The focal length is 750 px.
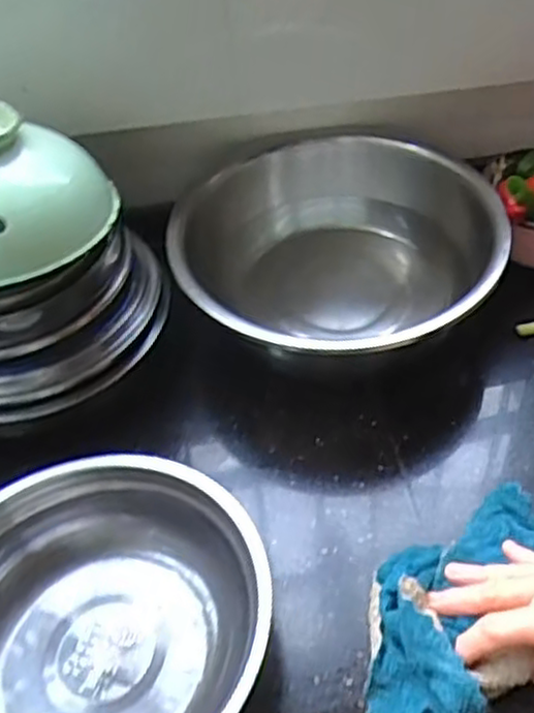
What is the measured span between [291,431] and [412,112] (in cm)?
33.2

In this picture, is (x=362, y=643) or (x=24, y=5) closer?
(x=362, y=643)

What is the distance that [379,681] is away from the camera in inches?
19.24

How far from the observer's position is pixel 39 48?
0.67m

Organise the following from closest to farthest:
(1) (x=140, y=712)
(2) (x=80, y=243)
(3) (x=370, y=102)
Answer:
1. (1) (x=140, y=712)
2. (2) (x=80, y=243)
3. (3) (x=370, y=102)

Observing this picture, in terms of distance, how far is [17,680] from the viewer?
52.4 centimetres

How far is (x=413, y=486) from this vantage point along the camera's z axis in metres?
0.58

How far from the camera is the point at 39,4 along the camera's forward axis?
633 mm

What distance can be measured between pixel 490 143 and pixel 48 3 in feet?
1.47

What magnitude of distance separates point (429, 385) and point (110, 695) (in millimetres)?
334

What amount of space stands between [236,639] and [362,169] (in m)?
0.45

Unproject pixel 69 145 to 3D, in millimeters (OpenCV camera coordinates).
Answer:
(-143, -157, 569)

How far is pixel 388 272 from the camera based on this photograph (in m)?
0.72

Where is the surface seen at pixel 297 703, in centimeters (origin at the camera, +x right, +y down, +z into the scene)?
(2.2, 22.1, 49.4)

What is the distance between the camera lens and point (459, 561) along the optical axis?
1.742 ft

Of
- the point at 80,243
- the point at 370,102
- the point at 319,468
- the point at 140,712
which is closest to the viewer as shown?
the point at 140,712

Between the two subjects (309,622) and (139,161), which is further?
(139,161)

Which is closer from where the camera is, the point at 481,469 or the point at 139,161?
the point at 481,469

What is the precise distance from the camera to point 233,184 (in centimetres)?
66.2

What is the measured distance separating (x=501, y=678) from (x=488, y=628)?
3.5 centimetres

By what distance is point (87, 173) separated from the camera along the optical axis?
1.850 ft

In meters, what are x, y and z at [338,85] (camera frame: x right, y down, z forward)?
(0.068, -0.255, 0.687)

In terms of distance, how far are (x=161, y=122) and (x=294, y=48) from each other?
0.15 meters
